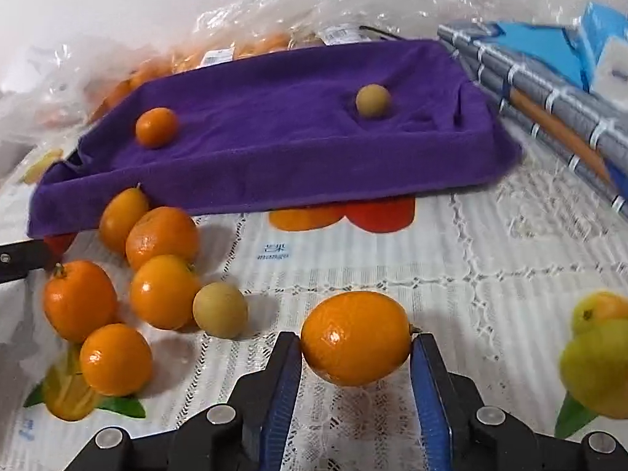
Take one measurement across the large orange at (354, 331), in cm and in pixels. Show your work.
Actual size ≈ 2.9 cm
Edge pixels: (352, 292), (359, 385)
Apparent size = √((359 − 352)² + (385 − 292)²) = 93 px
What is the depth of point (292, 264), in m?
0.188
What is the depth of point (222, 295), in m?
0.151
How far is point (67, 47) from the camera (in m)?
0.294
